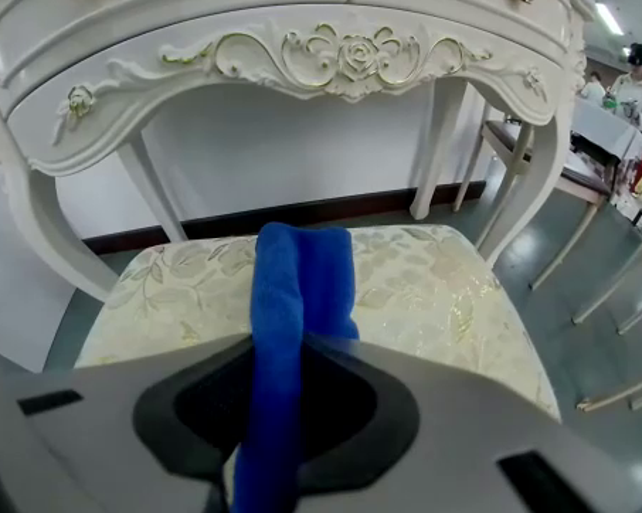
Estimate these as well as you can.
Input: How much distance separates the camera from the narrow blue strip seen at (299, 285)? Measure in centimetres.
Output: 12
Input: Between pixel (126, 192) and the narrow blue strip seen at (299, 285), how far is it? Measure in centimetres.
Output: 79
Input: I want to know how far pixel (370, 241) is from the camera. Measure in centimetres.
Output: 17
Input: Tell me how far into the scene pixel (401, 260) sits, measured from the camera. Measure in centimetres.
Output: 16
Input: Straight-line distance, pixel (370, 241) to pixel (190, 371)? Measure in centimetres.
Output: 15
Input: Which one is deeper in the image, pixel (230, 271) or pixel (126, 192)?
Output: pixel (126, 192)
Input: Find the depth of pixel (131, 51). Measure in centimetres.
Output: 8
